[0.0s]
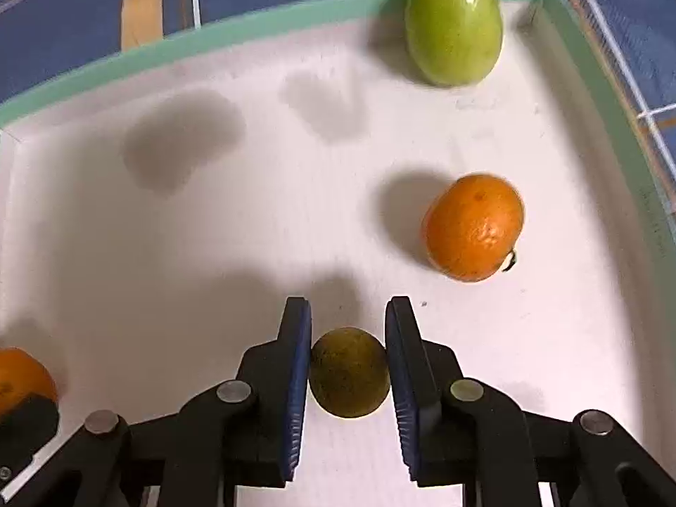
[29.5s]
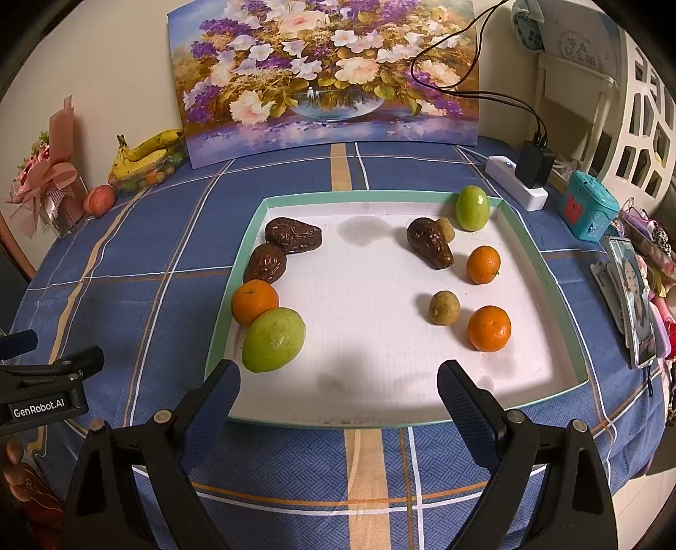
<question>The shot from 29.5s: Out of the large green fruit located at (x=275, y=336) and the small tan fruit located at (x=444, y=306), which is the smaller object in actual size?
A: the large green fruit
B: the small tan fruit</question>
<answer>B: the small tan fruit</answer>
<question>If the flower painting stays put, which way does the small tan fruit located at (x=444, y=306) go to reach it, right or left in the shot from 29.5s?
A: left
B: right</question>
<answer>A: left</answer>
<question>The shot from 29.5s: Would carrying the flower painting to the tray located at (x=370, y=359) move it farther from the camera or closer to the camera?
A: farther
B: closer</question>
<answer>B: closer</answer>
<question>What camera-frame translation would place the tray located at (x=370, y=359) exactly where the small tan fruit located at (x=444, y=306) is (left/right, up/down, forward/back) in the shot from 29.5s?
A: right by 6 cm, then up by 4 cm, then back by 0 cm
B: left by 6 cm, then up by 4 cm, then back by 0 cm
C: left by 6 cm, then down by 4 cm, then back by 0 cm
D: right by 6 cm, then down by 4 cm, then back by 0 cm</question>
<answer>A: right by 6 cm, then up by 4 cm, then back by 0 cm</answer>
